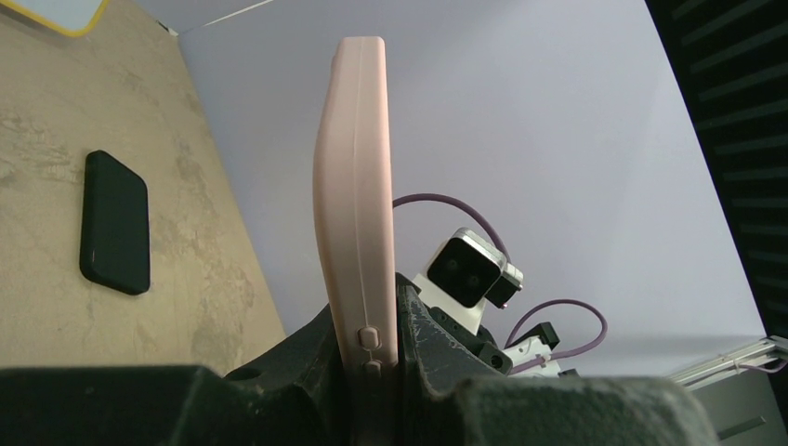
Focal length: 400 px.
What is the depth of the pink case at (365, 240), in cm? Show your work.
True size ≈ 1.3 cm
Edges: (317, 242), (392, 239)
Size in the image = sqrt((392 - 317)^2 + (242 - 239)^2) = 75 px
Distance from the camera = focal length * true size / size in the image = 400 * 1.3 / 75 = 6.9 cm
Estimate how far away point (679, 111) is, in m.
0.804
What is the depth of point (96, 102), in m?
0.456
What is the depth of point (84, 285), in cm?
34.8
